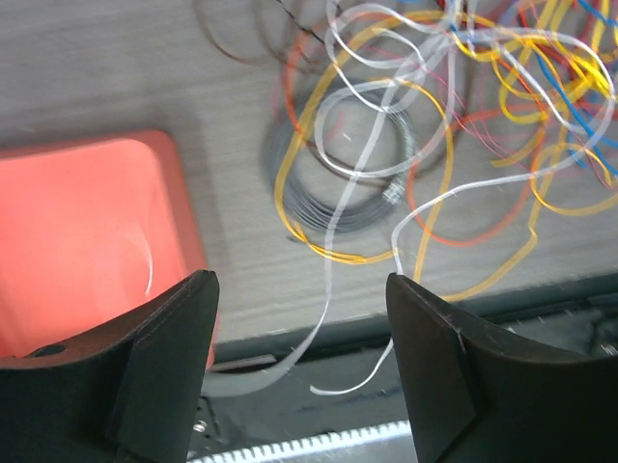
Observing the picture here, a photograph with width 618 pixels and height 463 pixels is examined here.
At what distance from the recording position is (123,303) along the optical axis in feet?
1.101

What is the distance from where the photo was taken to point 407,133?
29.3 cm

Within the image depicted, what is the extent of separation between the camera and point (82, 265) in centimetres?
31.9

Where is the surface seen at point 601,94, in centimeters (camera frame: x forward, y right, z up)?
(30.2, 23.5, 11.3)

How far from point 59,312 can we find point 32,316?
24 millimetres

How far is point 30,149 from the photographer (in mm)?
275

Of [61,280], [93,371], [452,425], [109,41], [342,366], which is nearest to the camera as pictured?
[93,371]

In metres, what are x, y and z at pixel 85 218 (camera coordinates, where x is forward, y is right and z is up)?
(0.304, -0.181, 0.012)

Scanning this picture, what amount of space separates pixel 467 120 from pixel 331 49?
0.122 metres

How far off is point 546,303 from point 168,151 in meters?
0.388

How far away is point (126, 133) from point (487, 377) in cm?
29.2

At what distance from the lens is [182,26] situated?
26.0 cm

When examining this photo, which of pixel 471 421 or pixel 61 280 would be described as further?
pixel 61 280

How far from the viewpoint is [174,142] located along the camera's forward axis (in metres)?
0.288

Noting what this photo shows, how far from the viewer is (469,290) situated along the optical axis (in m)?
0.367

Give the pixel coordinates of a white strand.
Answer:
(328, 287)

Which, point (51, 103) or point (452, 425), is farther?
point (51, 103)

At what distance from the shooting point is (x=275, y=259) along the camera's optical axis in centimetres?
33.5
